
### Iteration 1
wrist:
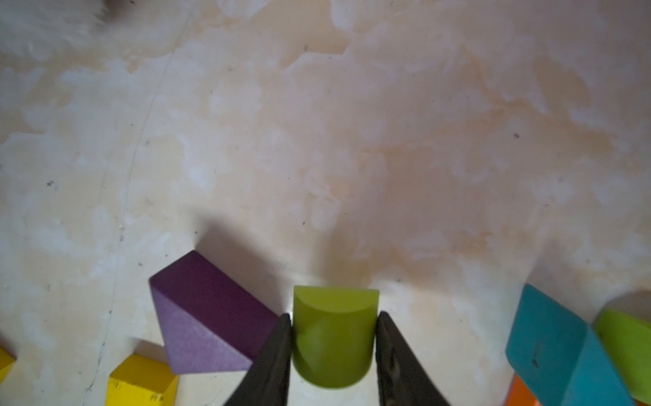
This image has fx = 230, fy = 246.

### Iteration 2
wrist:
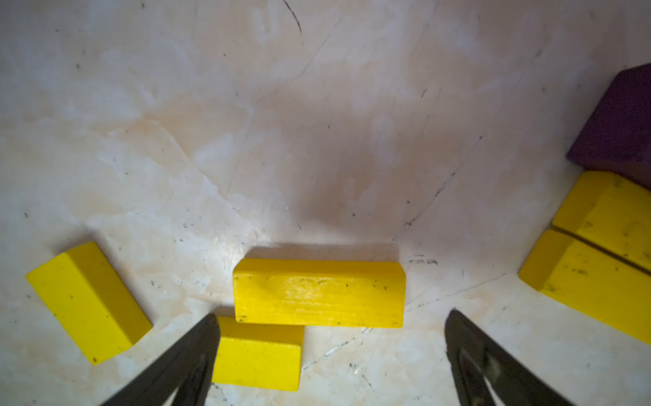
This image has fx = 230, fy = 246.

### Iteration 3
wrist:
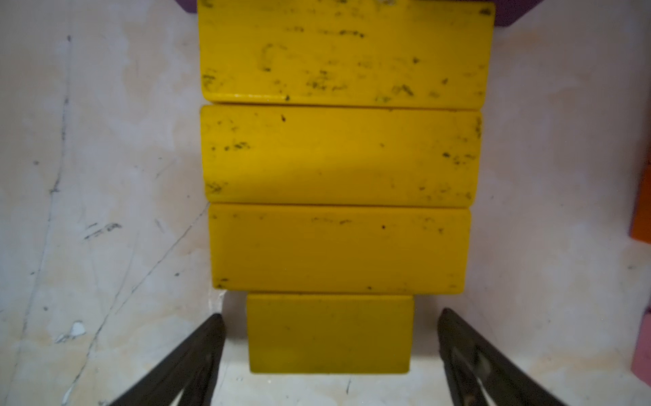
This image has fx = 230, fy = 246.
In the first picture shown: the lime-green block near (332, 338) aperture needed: 3 cm
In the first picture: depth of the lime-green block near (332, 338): 9 cm
